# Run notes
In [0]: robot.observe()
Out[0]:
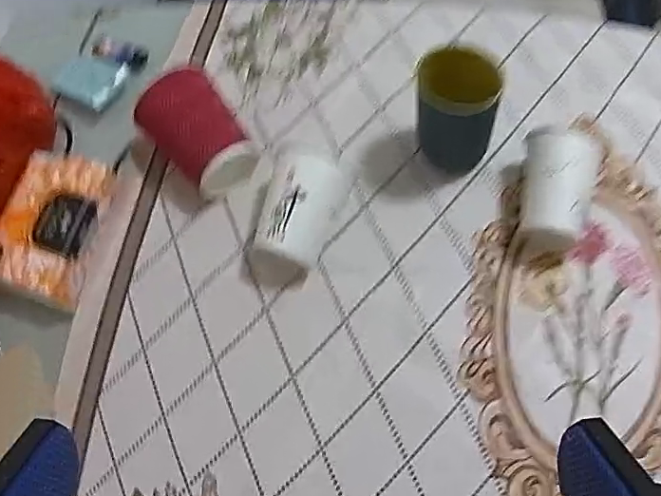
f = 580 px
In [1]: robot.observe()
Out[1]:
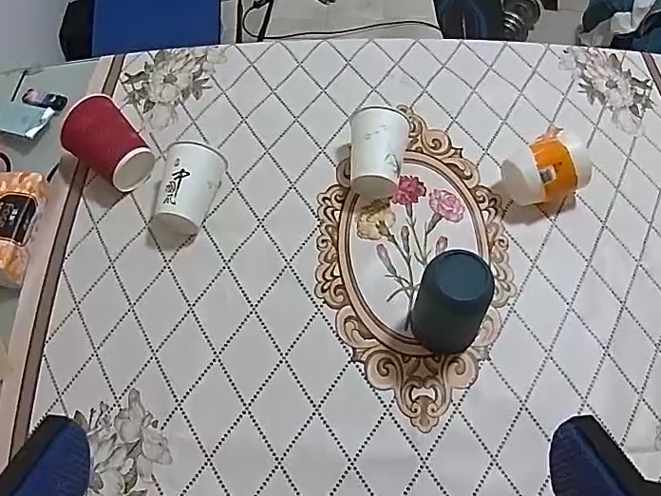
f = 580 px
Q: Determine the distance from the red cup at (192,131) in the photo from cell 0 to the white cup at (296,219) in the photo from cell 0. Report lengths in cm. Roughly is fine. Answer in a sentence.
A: It comes to 13 cm.
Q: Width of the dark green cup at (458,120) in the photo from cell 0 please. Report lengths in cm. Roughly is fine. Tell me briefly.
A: Probably around 6 cm.
